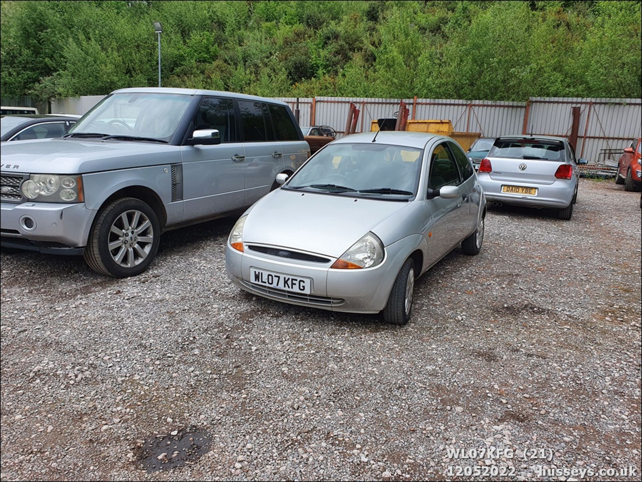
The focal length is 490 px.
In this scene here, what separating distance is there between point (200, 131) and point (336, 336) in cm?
277

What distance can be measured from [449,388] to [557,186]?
6.50 m

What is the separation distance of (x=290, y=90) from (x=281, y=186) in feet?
84.7

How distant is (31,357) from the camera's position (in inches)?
119

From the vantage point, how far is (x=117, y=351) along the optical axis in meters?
3.33

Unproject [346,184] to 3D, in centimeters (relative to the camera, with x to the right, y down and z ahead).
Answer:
(25, -55, 475)

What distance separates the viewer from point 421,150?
16.2 ft

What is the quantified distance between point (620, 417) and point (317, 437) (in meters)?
1.72

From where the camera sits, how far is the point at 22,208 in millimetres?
2424

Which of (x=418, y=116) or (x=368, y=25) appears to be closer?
(x=418, y=116)

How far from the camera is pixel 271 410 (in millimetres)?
2799

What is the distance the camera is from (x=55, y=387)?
2729 millimetres

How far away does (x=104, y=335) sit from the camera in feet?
11.6

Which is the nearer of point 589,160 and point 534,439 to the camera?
point 534,439

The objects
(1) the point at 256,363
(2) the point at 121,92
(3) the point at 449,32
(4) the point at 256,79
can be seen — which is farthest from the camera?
(4) the point at 256,79

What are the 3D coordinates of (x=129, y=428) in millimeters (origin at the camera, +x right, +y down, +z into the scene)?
(-966, 948, 2467)

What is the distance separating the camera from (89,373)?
9.75 ft

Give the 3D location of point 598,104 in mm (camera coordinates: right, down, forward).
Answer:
(10813, -5325, 19047)

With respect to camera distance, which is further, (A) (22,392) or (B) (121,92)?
(B) (121,92)

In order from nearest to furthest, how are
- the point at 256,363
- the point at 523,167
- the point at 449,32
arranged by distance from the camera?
the point at 256,363 → the point at 523,167 → the point at 449,32

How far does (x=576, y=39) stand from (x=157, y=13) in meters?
28.5

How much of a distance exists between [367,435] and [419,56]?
78.0 ft

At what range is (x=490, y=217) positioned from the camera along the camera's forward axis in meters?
8.91
